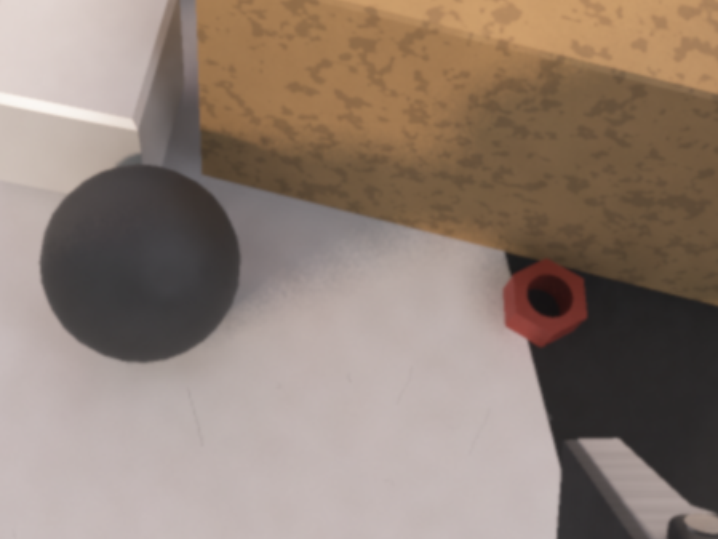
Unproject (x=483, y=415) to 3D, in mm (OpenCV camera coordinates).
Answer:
(27, 32, 200)

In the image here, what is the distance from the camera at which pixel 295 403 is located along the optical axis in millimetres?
195

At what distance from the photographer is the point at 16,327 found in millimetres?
193

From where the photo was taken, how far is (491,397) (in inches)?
7.95

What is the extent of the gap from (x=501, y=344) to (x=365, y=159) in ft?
0.173

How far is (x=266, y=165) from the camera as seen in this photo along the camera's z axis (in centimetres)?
20.4

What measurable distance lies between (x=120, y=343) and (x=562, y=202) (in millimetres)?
94

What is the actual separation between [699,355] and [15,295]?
155 millimetres

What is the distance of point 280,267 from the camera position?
0.208m

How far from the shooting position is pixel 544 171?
0.605 feet

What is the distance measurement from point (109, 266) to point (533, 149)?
0.083 m

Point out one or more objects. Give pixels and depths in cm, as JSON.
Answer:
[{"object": "ball", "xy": [139, 263], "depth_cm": 16.2}, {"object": "block", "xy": [74, 75], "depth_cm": 17.9}, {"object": "box", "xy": [528, 83], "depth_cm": 16.2}, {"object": "nut", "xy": [552, 285], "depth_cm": 21.1}]

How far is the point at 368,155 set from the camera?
192 mm

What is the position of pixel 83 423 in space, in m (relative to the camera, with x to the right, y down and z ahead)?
(-0.057, 0.032, 0.186)

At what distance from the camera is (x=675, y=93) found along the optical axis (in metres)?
0.157
